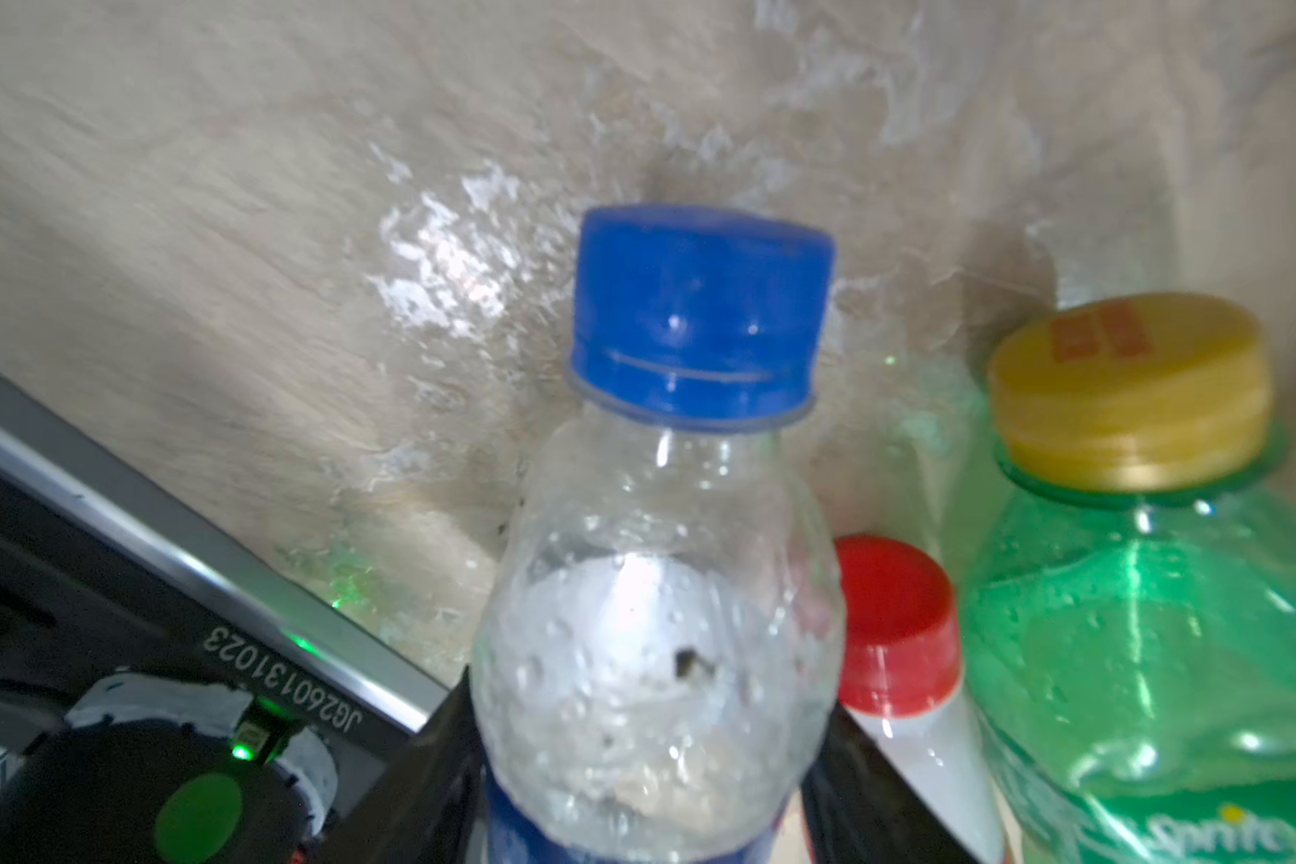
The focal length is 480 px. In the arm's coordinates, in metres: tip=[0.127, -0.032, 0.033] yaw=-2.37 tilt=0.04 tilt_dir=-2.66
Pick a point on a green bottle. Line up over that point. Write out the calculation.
Green bottle: at (1156, 610)
Spot straight below the gripper: (628, 583)
Error right in the image ≈ 0.079 m
Error up in the image ≈ 0.031 m, after correcting for the viewing angle (in raw pixels, the point is below the landing spot)
Image right, in the arm's axes = (cos(yaw), sin(yaw)) = (cos(-2.37), sin(-2.37)) = (-0.717, -0.697)
Image up, in the arm's axes = (-sin(yaw), cos(yaw)) = (0.697, -0.717)
Move = error right × image right + error up × image up = 0.079 × (-0.717, -0.697) + 0.031 × (0.697, -0.717) = (-0.035, -0.077) m
Goal = tip + move = (0.127, -0.032) + (-0.035, -0.077) = (0.092, -0.109) m
Distance to move = √((-0.035)² + (-0.077)²) = 0.085 m
Lined up before the move (within 0.02 m)? 0.085 ≥ 0.02, so no
